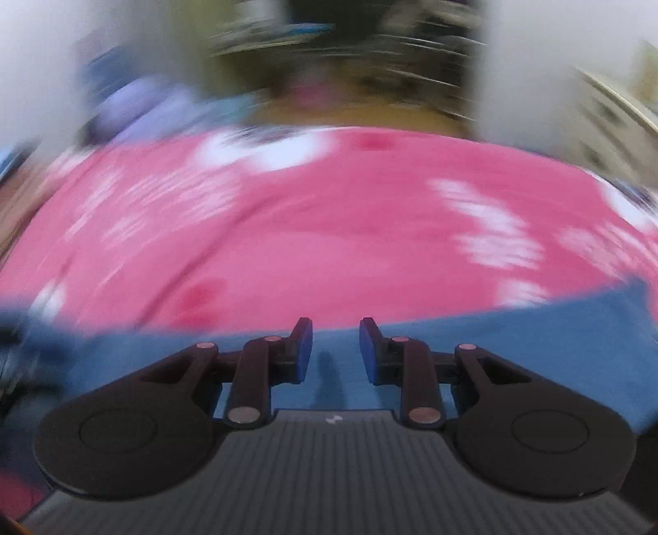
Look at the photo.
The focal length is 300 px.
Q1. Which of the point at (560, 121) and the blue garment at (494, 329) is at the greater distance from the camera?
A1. The point at (560, 121).

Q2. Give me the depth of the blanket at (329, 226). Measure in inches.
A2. Roughly 12.1 inches from the viewpoint.

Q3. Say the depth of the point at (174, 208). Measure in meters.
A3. The camera is 0.349 meters from the point at (174, 208).

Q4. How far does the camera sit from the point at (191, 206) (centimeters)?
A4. Roughly 34.6 centimeters from the viewpoint.

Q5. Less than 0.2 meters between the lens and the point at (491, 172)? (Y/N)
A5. N

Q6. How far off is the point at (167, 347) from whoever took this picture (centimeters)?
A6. 19.6 centimeters from the camera.

